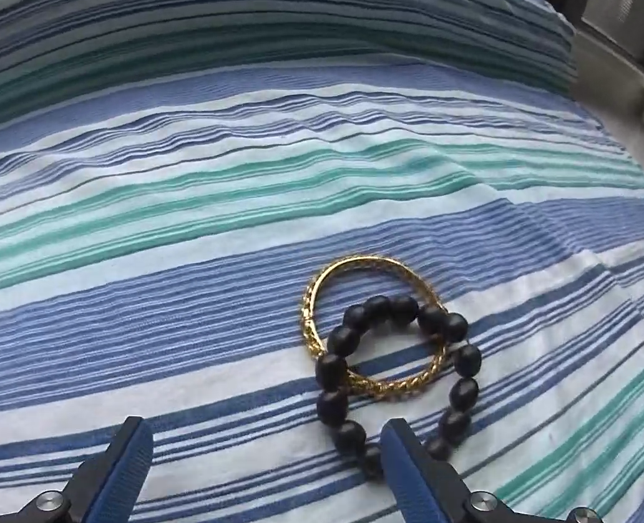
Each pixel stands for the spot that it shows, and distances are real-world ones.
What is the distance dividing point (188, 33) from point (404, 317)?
0.977 ft

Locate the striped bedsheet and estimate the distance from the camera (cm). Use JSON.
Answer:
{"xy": [79, 259], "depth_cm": 15.7}

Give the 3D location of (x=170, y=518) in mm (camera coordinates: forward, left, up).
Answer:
(99, 48, -84)

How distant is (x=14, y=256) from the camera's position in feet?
0.497

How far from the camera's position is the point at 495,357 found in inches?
6.34

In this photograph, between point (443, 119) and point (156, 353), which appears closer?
point (156, 353)

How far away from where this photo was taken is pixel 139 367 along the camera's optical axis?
0.428ft

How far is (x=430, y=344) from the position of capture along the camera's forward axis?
157mm

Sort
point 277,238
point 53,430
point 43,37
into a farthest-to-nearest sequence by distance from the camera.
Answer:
point 43,37 > point 277,238 > point 53,430

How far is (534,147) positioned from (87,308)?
0.365 meters

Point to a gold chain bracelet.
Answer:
[317,309]

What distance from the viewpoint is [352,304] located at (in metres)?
0.155

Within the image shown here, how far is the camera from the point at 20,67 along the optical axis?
0.225 m

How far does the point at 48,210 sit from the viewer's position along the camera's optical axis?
174 mm

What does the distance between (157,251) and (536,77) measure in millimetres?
563

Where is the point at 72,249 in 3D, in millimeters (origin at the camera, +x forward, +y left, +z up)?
(160, 121, 10)

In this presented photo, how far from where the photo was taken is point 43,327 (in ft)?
0.433

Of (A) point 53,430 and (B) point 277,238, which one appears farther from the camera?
(B) point 277,238

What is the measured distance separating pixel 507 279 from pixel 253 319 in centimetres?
13.6

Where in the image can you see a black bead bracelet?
(392, 372)
